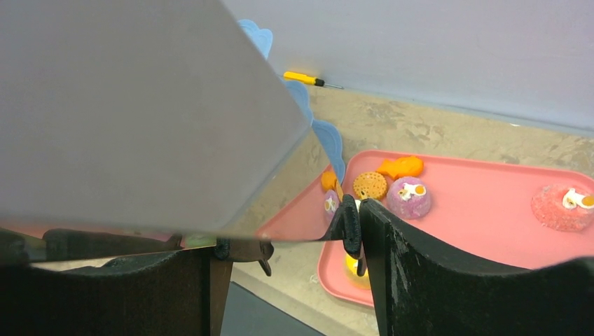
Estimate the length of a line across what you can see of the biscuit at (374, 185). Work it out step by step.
Real size ≈ 4.6 cm
Edges: (353, 185), (387, 186)
Apparent size = √((387 − 353)² + (186 − 185)²) = 34 px
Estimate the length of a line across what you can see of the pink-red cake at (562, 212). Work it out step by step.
Real size ≈ 5.3 cm
Edges: (562, 184), (562, 231)
Apparent size = 231 − 184 = 47 px
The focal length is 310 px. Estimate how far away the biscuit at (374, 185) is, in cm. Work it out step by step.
Depth = focal length × real size ÷ apparent size = 310 × 4.6 ÷ 34 = 41.9 cm
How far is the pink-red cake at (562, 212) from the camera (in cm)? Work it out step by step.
Depth = focal length × real size ÷ apparent size = 310 × 5.3 ÷ 47 = 35.0 cm
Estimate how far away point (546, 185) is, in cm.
37.6
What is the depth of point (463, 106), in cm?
50.4
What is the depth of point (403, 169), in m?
0.42
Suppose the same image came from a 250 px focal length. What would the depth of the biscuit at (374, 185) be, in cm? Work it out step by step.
Depth = focal length × real size ÷ apparent size = 250 × 4.6 ÷ 34 = 33.8 cm
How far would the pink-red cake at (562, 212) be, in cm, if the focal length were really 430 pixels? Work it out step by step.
Depth = focal length × real size ÷ apparent size = 430 × 5.3 ÷ 47 = 48.5 cm
